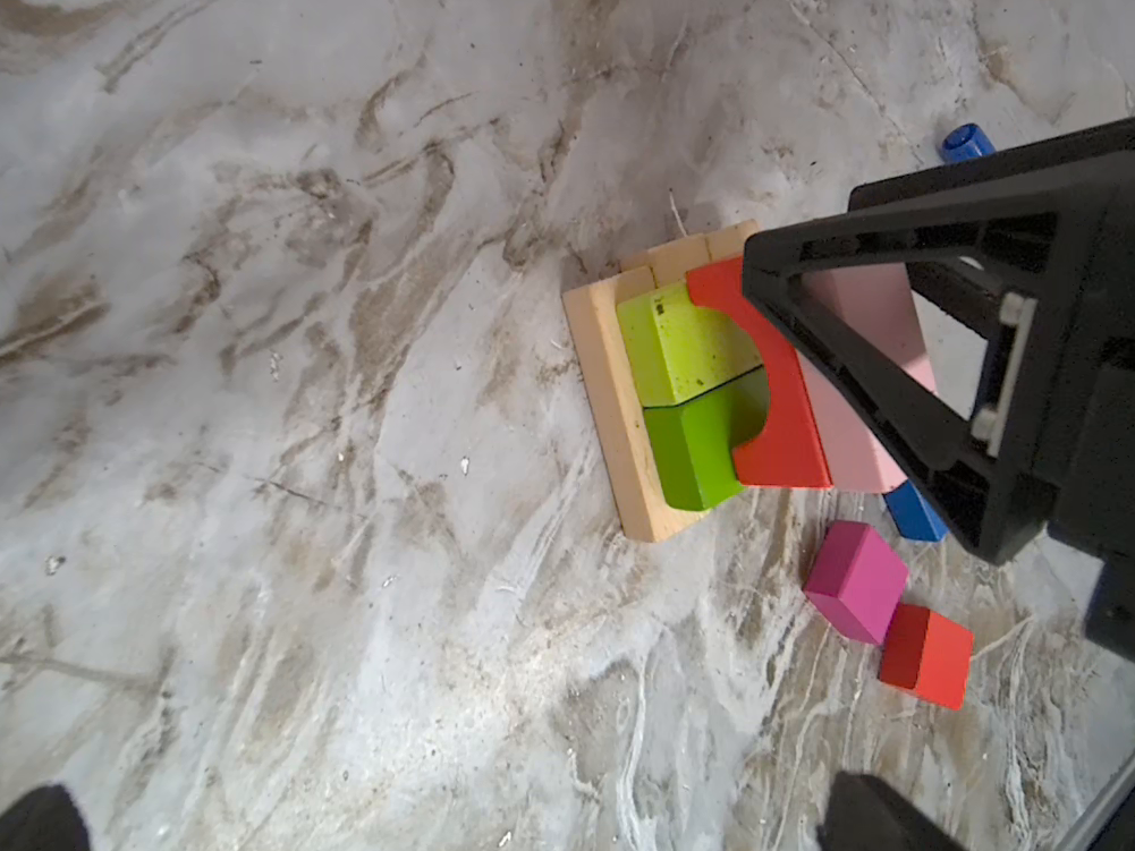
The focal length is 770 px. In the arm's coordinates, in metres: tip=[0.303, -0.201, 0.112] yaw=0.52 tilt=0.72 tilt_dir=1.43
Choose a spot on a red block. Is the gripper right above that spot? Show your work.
Red block: at (929, 647)
Where the gripper would land: (251, 655)
Gap right in the image: about 0.249 m
Gap up in the image: about -0.023 m
Image right, in the arm's axes = (cos(yaw), sin(yaw)) = (cos(0.52), sin(0.52)) = (0.868, 0.497)
Image up, in the arm's axes = (-sin(yaw), cos(yaw)) = (-0.497, 0.868)
Move = gap right * image right + gap up * image up = 0.249 * (0.868, 0.497) + (-0.023) * (-0.497, 0.868) = (0.228, 0.104) m
Goal = tip + move = (0.303, -0.201) + (0.228, 0.104) = (0.531, -0.097) m
Length of the move = sqrt(0.228^2 + 0.104^2) = 0.251 m
Lined up (within 0.02 m)? 0.251 >= 0.02, so no
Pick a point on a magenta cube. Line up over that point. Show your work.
Magenta cube: at (861, 576)
Where the gripper would land: (251, 655)
Gap right in the image: about 0.209 m
Gap up in the image: about 0.006 m
Image right, in the arm's axes = (cos(yaw), sin(yaw)) = (cos(0.52), sin(0.52)) = (0.868, 0.497)
Image up, in the arm's axes = (-sin(yaw), cos(yaw)) = (-0.497, 0.868)
Move = gap right * image right + gap up * image up = 0.209 * (0.868, 0.497) + 0.006 * (-0.497, 0.868) = (0.178, 0.109) m
Goal = tip + move = (0.303, -0.201) + (0.178, 0.109) = (0.481, -0.092) m
Length of the move = sqrt(0.178^2 + 0.109^2) = 0.209 m
Lined up to begin with (within 0.02 m)? 0.209 >= 0.02, so no
